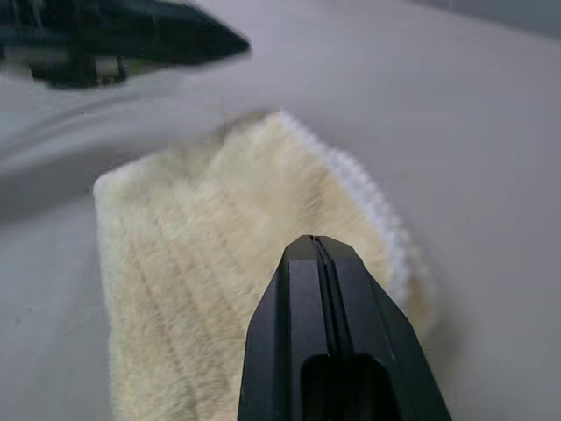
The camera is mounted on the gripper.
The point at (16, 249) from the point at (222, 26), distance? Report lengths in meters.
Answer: roughly 0.162 meters
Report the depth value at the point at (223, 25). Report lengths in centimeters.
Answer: That's 18.1 centimeters.
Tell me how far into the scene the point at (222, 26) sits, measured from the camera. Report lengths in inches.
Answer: Roughly 7.1 inches from the viewpoint.
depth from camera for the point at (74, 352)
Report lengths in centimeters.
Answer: Around 14.7 centimeters.
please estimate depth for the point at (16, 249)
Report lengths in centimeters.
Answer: Its depth is about 18.4 centimeters.
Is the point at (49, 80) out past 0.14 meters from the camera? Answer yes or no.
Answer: yes
